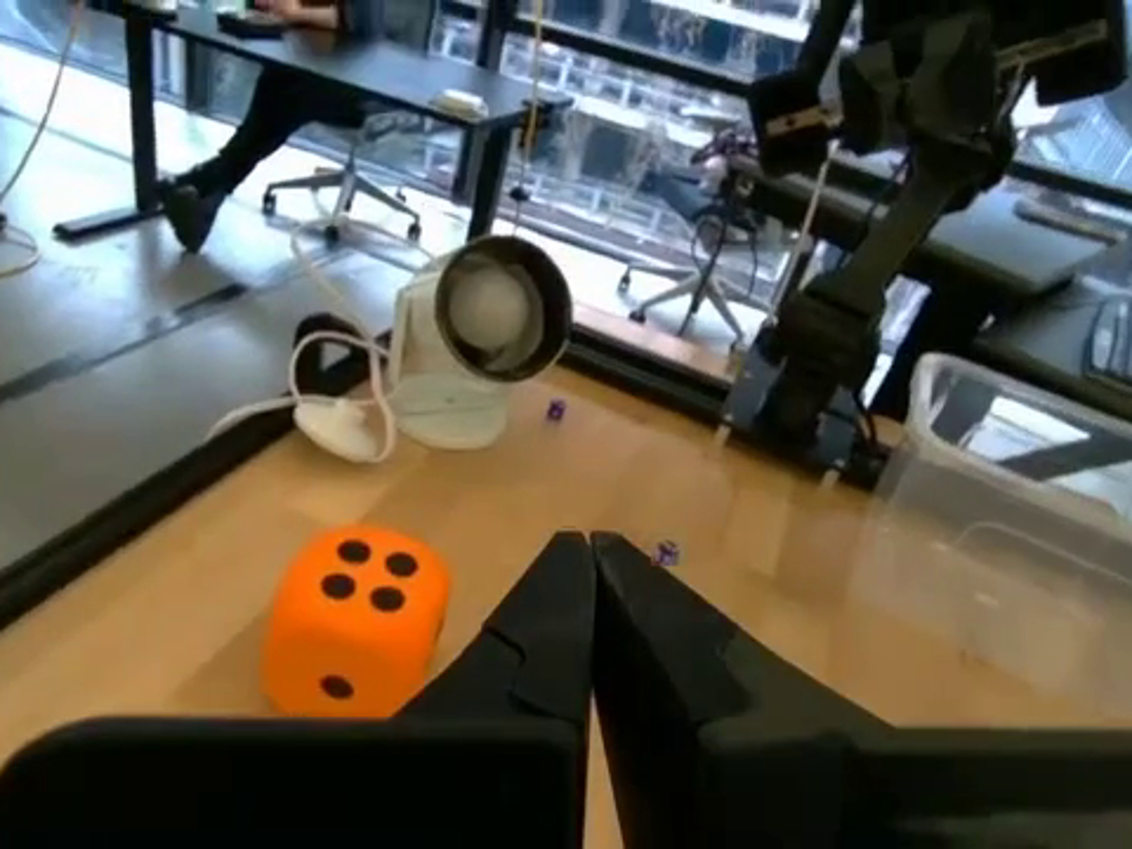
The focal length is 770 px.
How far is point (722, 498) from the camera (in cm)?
65.5
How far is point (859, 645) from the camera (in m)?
0.540
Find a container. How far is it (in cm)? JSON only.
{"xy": [1062, 574], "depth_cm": 49.4}
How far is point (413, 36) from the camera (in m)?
2.985
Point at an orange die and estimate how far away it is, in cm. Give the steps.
Pixel: (362, 597)
Endpoints: (271, 608), (435, 641)
Span in pixels = √((435 − 271)² + (641 − 608)²) = 167 px
True span ≈ 8.1 cm
Depth = focal length × true span ÷ span in pixels = 770 × 8.1 ÷ 167 = 37.3 cm
